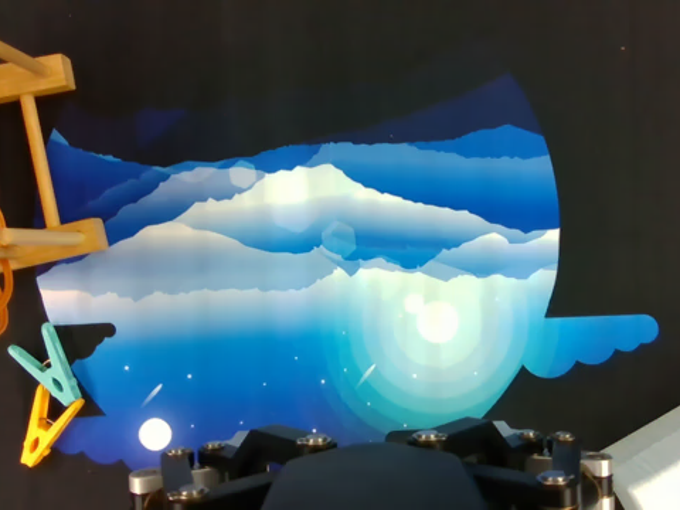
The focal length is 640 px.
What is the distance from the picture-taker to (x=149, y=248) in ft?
1.481

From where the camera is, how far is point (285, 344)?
1.470 feet

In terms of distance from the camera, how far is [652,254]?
43.8 cm

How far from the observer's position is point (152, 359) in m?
0.452

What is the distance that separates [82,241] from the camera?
436 mm

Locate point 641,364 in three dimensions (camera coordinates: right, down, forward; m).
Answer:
(0.211, 0.077, 0.439)

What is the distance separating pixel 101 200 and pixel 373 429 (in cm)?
24.6

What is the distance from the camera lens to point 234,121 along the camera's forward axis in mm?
448

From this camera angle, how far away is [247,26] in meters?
0.447

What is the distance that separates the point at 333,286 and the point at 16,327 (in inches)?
8.65

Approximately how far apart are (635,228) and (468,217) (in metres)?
0.117

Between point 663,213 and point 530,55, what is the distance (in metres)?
0.144

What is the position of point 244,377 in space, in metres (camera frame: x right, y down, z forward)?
(-0.066, 0.085, 0.449)

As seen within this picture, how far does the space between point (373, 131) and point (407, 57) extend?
5.6cm

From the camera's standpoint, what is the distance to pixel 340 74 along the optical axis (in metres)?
0.446

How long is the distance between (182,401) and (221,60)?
0.237m

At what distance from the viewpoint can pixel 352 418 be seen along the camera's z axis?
1.463ft

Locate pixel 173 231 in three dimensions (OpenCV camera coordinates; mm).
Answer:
(-115, -16, 451)
